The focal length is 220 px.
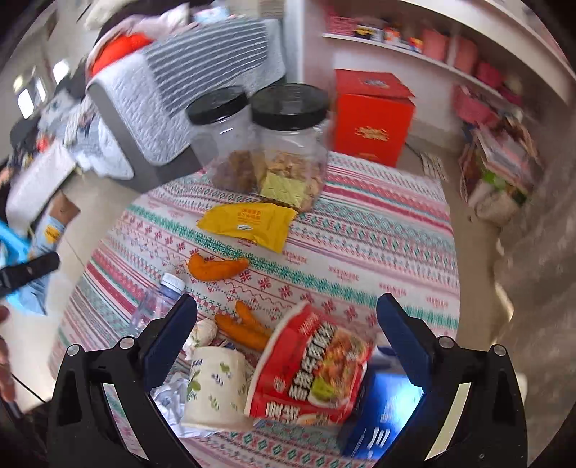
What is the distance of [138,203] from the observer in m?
0.37

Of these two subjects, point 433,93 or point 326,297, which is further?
point 433,93

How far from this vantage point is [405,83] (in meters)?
0.73

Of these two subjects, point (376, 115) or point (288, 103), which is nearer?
point (288, 103)

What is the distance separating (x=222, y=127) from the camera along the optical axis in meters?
0.26

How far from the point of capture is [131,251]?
31.0cm

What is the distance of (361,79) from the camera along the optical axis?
2.124ft

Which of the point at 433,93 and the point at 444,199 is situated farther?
the point at 433,93

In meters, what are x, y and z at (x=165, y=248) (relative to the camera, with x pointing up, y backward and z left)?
(-0.021, -0.311, 0.193)

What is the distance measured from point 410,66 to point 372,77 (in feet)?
0.81

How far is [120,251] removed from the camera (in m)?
0.31

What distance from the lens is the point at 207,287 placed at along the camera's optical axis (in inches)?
10.98

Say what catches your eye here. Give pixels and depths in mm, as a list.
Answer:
- round table (378,234): 308 mm
- blue box (382,414): 141 mm
- floral paper cup (216,385): 146 mm
- red instant noodle pack (313,367): 156 mm
- yellow wrapper (248,223): 315 mm
- plastic bottle (158,302): 225 mm

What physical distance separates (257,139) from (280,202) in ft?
0.36

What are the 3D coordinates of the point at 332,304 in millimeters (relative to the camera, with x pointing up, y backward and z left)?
(-85, -261, -55)

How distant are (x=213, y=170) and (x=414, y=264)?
13.23 inches

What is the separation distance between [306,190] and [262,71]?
676 mm

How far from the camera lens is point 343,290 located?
0.27m
